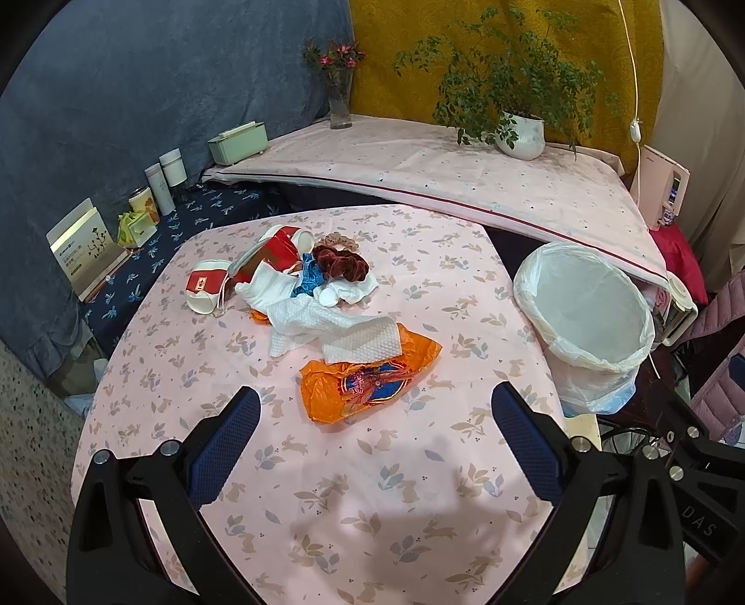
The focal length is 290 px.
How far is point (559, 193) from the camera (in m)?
0.536
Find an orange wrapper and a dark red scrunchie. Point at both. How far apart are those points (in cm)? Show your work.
Orange wrapper: pixel (335, 391), depth ≈ 28.2 cm
Dark red scrunchie: pixel (337, 263), depth ≈ 33.6 cm
Gap across the image ≈ 13.7 cm
Depth gap = 33.6 - 28.2 = 5.4 cm
Total distance = √(gap across the image² + depth gap²) = √(13.7² + 5.4²) = 14.7 cm
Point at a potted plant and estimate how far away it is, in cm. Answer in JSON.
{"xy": [505, 84], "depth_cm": 60.3}
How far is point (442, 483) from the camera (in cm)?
21.7
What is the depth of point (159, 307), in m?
0.421
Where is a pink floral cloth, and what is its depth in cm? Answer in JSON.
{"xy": [409, 500], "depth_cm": 20.8}
